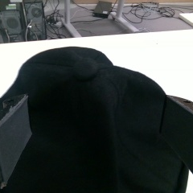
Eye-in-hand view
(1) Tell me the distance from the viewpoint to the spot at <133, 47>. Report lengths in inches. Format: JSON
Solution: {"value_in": 13.8}
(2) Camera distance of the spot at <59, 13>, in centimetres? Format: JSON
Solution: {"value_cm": 204.3}
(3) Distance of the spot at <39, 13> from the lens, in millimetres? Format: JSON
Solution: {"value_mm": 1447}
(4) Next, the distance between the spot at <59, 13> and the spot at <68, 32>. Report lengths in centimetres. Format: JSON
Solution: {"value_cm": 46.1}
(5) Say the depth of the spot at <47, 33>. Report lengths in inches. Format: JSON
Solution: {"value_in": 68.3}
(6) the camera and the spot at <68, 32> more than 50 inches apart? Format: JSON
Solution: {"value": true}
